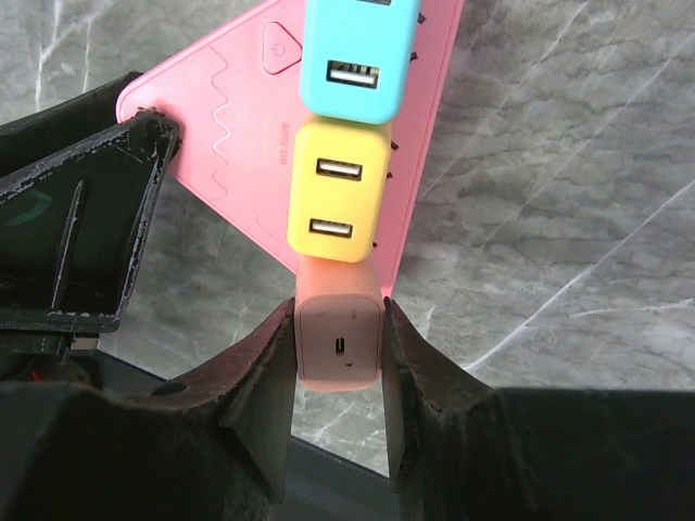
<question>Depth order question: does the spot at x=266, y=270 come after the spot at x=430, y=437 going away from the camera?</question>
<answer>Yep.</answer>
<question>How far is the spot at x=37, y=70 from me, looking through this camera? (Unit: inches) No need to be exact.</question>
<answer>It's 9 inches away.</answer>
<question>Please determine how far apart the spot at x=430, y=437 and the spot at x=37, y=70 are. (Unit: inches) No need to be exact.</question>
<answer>12 inches or so.</answer>
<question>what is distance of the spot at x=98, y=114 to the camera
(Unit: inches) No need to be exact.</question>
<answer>7 inches.</answer>
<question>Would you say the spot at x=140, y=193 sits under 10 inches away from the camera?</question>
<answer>Yep.</answer>
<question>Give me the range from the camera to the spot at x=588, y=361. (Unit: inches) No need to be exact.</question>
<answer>8 inches from the camera.</answer>
